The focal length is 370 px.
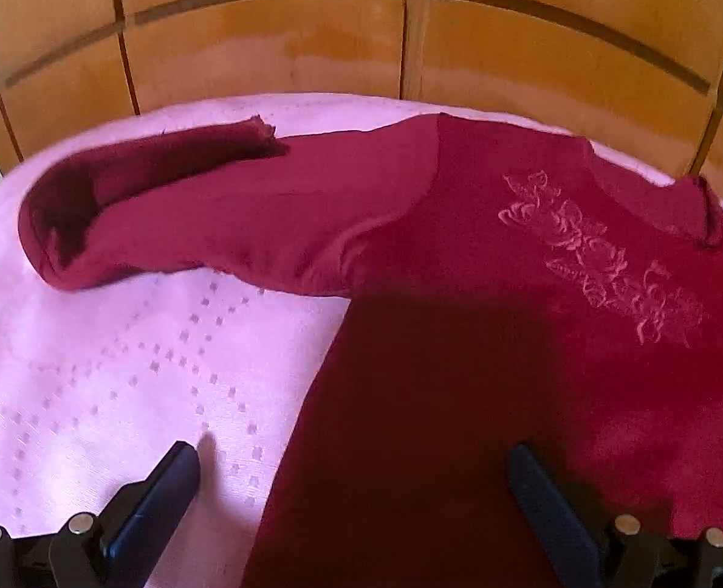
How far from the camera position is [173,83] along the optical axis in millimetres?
426

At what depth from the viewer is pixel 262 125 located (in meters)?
0.237

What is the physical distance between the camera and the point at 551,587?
0.071m

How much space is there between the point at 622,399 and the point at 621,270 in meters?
0.086

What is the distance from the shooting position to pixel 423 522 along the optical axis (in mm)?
90

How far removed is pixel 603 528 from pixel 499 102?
1.536 ft

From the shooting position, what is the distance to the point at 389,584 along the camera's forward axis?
7.7 centimetres

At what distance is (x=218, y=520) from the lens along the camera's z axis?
0.092 m

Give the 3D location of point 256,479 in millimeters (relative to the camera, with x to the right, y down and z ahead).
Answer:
(-33, 57, 103)

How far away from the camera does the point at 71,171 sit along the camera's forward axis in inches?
6.52

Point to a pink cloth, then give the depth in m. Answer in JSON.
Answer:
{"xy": [67, 397], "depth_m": 0.116}

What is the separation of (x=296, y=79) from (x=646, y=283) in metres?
0.441

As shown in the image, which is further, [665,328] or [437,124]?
[437,124]

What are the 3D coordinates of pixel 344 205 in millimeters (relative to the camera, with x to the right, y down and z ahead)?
(-8, -44, 184)

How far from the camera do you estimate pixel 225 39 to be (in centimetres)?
38.5

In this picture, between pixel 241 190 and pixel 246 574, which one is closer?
pixel 246 574

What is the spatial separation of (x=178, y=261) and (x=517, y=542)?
0.173 meters

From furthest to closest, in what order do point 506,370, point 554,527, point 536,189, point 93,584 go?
point 536,189, point 506,370, point 554,527, point 93,584
